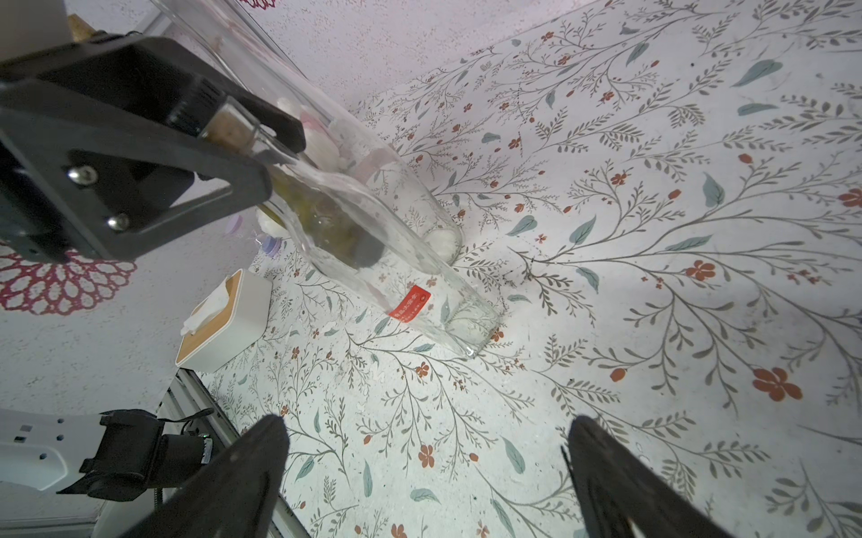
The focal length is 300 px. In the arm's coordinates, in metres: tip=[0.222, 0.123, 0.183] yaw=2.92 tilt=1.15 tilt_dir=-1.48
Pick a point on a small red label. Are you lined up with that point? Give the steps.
Small red label: at (409, 303)
Where the gripper would land if lowered vertically: (571, 462)
Offset right in the image ≈ -0.067 m
Offset up in the image ≈ 0.092 m
Image right, in the arm's axes = (cos(yaw), sin(yaw)) = (cos(2.92), sin(2.92)) = (-0.976, 0.220)
Image up, in the arm's axes = (-sin(yaw), cos(yaw)) = (-0.220, -0.976)
Move = offset right × image right + offset up × image up = -0.067 × (-0.976, 0.220) + 0.092 × (-0.220, -0.976) = (0.045, -0.105) m
Goal = tip + move = (0.222, 0.123) + (0.045, -0.105) = (0.267, 0.018) m
Distance to move = √(0.045² + (-0.105)²) = 0.114 m
Lined up (within 0.02 m)? 0.114 ≥ 0.02, so no
